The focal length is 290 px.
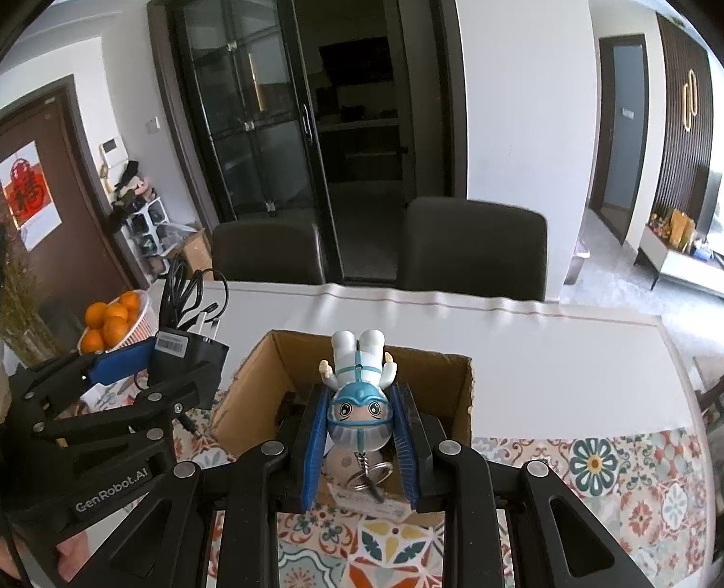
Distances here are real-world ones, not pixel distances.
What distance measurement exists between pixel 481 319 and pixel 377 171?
9.683 ft

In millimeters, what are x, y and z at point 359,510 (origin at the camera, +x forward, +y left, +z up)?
(251, 3, -228)

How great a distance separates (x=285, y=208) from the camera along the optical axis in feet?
5.487

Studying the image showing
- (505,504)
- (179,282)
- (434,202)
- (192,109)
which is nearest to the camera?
(505,504)

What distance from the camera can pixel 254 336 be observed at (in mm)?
554

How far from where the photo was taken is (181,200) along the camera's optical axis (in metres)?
1.601

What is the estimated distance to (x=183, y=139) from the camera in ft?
4.390

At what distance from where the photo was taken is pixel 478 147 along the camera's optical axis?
1.070m

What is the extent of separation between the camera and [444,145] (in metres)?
1.288

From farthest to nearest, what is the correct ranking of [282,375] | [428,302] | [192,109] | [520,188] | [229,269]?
[192,109] > [520,188] > [229,269] > [428,302] > [282,375]

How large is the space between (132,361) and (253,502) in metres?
0.150

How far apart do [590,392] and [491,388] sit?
0.597 ft

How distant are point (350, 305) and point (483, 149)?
966 mm

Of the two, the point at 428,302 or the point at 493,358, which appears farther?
the point at 428,302

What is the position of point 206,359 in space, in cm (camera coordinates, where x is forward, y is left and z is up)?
(14.5, 8.7, -3.5)

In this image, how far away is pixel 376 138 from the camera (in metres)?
2.863

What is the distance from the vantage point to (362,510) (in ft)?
0.797

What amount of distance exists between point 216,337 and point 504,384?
0.554 meters

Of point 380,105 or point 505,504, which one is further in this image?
point 380,105

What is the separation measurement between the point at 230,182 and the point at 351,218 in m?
1.233

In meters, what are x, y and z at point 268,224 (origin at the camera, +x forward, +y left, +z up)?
(0.701, 0.232, 0.178)

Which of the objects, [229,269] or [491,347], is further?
[229,269]

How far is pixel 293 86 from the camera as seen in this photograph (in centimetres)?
115.3
